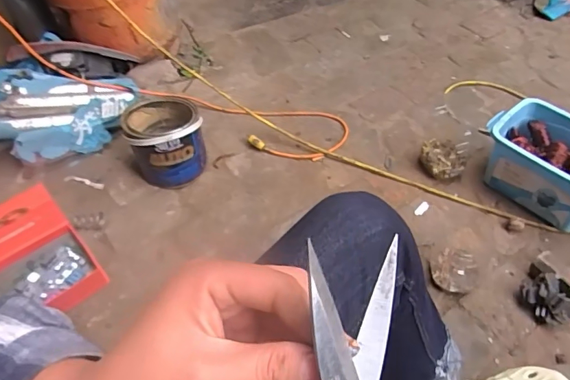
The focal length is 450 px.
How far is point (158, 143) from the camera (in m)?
0.972
